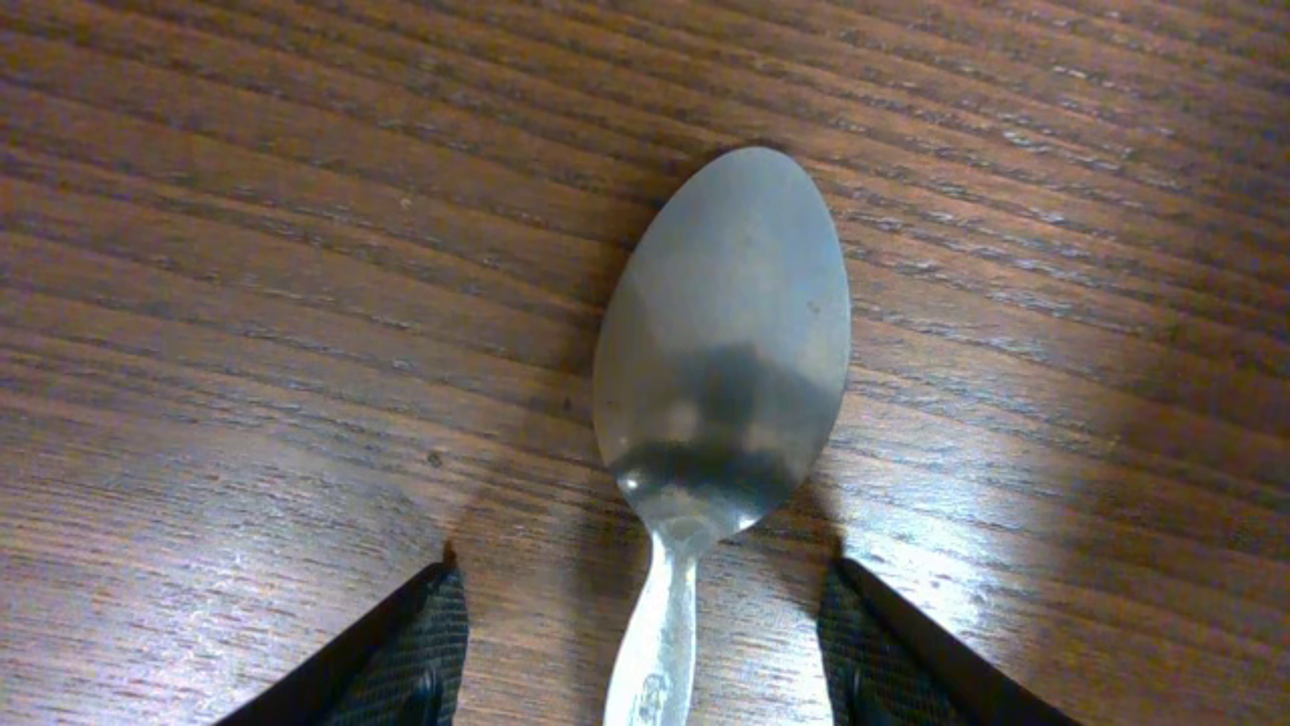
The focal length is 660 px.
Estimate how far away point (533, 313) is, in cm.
8.4
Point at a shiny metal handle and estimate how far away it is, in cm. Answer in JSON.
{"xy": [652, 678], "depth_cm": 8.7}
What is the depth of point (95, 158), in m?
0.08
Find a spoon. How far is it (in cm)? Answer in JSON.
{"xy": [722, 345], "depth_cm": 7.3}
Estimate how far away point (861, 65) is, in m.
0.07
